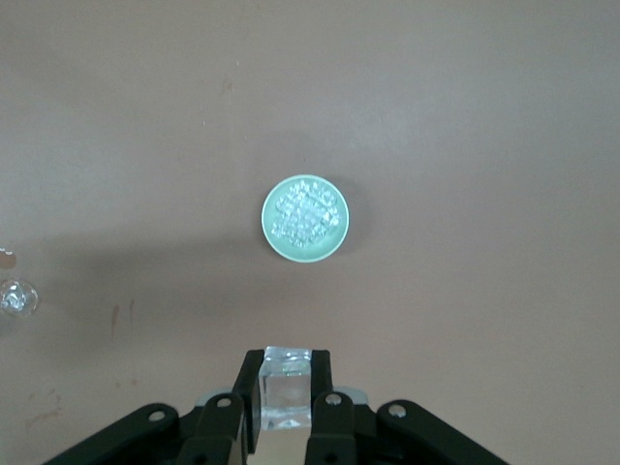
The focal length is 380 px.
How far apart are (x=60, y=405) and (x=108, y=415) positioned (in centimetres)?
9.3

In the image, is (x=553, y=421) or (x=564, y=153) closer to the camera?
(x=564, y=153)

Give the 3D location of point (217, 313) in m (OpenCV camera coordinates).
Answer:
(-0.167, 0.140, 0.659)

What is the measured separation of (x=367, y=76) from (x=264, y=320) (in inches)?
17.32

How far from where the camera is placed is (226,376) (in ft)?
2.225

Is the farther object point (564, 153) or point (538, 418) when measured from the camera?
point (538, 418)

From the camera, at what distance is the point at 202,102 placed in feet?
1.974

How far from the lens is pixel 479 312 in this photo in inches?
25.36

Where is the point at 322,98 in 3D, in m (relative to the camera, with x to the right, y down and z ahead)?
(0.016, -0.216, 0.595)

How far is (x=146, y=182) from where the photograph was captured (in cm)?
62.6

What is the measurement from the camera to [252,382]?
0.133 metres

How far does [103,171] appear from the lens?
62.5cm

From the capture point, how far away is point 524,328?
647 mm

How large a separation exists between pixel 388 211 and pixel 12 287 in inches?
26.65

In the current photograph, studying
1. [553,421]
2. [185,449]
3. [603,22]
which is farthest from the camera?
[553,421]

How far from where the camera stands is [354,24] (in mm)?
575

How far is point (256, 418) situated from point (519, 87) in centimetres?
63.9
